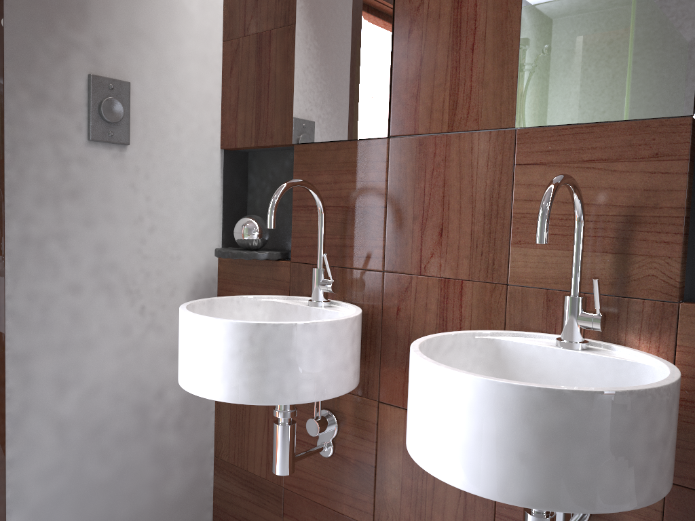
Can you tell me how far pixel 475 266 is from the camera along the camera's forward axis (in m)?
1.28

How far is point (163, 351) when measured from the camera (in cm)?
172

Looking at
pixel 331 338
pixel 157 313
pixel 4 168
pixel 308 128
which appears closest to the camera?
pixel 331 338

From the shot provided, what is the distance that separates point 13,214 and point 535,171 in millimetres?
1159

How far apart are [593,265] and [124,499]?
1.36m

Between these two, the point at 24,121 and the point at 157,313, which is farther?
the point at 157,313

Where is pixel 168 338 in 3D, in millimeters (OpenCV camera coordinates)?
(-513, 225, 1727)

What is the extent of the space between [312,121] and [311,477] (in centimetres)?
94

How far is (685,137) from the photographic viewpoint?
102 centimetres

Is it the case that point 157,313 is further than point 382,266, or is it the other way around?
point 157,313

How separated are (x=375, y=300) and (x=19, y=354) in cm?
85

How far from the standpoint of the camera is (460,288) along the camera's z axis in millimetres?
1309

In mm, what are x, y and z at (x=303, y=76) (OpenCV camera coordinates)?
(-117, -484, 1582)

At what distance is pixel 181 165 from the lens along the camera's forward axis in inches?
67.7

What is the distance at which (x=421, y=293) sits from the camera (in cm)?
137

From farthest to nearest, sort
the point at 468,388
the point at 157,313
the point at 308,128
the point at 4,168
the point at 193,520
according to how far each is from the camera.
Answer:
the point at 193,520 > the point at 157,313 > the point at 308,128 > the point at 4,168 > the point at 468,388

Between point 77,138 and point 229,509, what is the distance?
3.82 feet

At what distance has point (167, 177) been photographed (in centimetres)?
169

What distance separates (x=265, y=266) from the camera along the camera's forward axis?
1.71m

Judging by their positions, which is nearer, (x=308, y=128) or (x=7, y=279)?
(x=7, y=279)

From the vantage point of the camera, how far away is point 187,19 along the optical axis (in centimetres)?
170

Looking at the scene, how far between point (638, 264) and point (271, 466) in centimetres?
114

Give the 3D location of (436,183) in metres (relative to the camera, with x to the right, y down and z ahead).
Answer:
(0.20, -0.17, 1.34)
